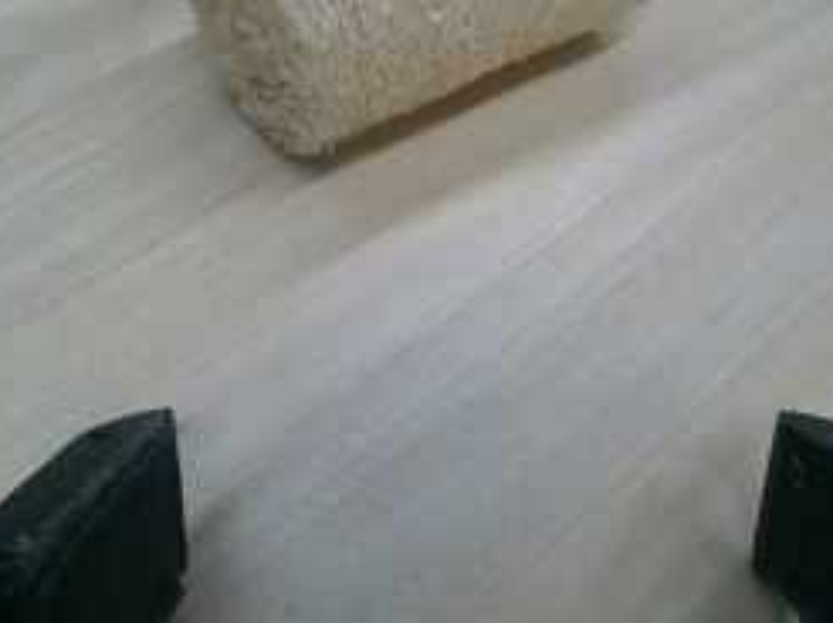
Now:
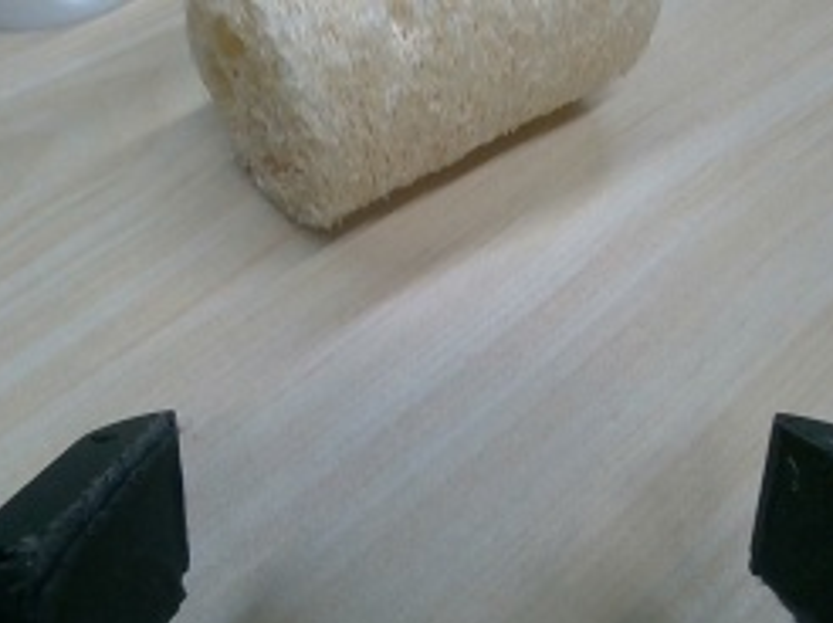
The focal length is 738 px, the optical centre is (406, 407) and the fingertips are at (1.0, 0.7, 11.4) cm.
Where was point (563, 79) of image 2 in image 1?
[578, 2]
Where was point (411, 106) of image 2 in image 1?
[409, 13]
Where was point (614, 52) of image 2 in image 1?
out of view
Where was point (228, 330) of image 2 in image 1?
[205, 262]
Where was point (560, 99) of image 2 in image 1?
[575, 26]
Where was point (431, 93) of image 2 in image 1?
[432, 2]
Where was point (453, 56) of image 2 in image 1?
out of view
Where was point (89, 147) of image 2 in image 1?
[66, 74]
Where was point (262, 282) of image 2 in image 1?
[244, 214]
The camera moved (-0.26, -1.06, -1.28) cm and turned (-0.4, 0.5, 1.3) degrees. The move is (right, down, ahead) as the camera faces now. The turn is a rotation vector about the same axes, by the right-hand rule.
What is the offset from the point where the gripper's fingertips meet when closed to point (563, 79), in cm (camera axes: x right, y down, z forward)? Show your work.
Match in image 1: (578, 2)
Lens distortion: small
Without the rotation = (578, 2) rotated by (0.4, -0.5, -1.3) degrees = (563, -8)
Disparity in y = -8 - 79 = -87 px
Pixels from centre = -8 - 407 = -415 px
Depth = (focal length × move down - pixels from centre × move ahead) / disparity = (738 × (-1.06) - (-415) × (-1.28)) / (-87) = (-782.28 - 531.2) / (-87) = -1313.48 / (-87) = 15.1 cm
Right of the camera = (x - centre x) × depth / focal length = (563 - 406) × 15.1 / 738 = 3.2 cm
Down from the camera = (y - centre y) × depth / focal length = (79 - 407) × 15.1 / 738 = -6.7 cm
From the fingertips = (right, down, depth) - fingertips = (3.2, -6.7, 15.1) - (1.0, 0.7, 11.4) = (2.2, -7.4, 3.7) cm
Between the fingers? no
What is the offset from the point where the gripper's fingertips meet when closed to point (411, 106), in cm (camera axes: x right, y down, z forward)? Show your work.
Match in image 1: (409, 13)
Lens distortion: small
Without the rotation = (409, 13) rotated by (0.4, -0.5, -1.3) degrees = (394, 6)
Disparity in y = 6 - 106 = -100 px
Pixels from centre = 6 - 407 = -401 px
Depth = (focal length × move down - pixels from centre × move ahead) / disparity = (738 × (-1.06) - (-401) × (-1.28)) / (-100) = (-782.28 - 513.28) / (-100) = -1295.56 / (-100) = 13.0 cm
Right of the camera = (x - centre x) × depth / focal length = (411 - 406) × 13.0 / 738 = 0.1 cm
Down from the camera = (y - centre y) × depth / focal length = (106 - 407) × 13.0 / 738 = -5.3 cm
From the fingertips = (right, down, depth) - fingertips = (0.1, -5.3, 13.0) - (1.0, 0.7, 11.4) = (-0.9, -6.0, 1.6) cm
Between the fingers? no
